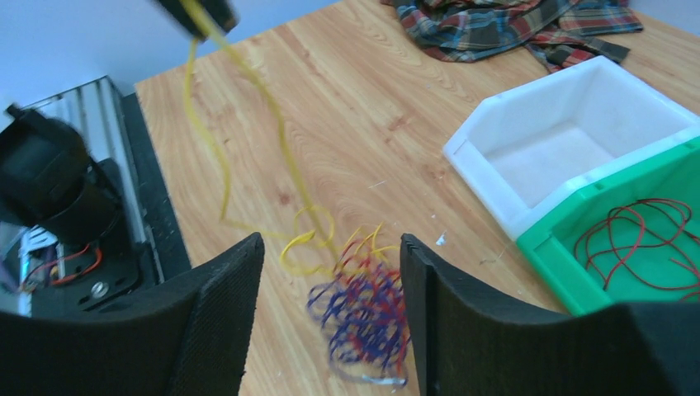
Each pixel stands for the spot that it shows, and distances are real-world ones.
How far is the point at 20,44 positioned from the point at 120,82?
0.13 meters

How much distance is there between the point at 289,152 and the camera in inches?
16.95

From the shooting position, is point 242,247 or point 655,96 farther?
point 655,96

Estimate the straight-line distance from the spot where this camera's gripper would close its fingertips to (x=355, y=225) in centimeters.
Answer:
21.9

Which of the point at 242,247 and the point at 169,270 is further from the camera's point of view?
the point at 169,270

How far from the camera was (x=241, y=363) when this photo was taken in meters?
0.12

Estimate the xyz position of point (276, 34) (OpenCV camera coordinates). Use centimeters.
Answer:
(-11.9, -27.5, 59.8)

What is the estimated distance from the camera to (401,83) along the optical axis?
1.600ft

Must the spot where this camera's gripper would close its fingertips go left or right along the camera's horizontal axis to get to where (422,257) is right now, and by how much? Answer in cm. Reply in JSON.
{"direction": "right", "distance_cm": 3.0}

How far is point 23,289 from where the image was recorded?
14.26 inches

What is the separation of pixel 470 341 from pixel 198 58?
63.1cm

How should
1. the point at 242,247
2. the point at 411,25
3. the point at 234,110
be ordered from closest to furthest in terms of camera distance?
the point at 242,247 → the point at 234,110 → the point at 411,25

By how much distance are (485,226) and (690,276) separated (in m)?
0.17

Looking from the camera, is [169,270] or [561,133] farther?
[561,133]

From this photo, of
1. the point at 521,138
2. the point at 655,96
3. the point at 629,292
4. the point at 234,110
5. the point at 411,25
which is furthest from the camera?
the point at 411,25

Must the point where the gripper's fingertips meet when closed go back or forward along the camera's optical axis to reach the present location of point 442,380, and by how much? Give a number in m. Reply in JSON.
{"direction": "back", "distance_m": 0.062}

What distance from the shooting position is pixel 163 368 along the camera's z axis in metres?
0.07

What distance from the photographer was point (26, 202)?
0.29m

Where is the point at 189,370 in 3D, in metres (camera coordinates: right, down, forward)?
(-0.035, 0.039, 0.079)

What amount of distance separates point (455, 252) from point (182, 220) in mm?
294

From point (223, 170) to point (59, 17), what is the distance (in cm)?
34.8

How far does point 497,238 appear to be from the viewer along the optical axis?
34.1 centimetres

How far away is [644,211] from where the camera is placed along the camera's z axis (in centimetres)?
33.4

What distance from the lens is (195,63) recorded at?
0.57m

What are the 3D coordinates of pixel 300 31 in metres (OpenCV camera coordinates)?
(-0.077, -0.277, 0.594)

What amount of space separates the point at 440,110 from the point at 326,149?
0.505 feet

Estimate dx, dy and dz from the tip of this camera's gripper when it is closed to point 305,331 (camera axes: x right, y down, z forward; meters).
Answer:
(-0.030, 0.099, 0.162)
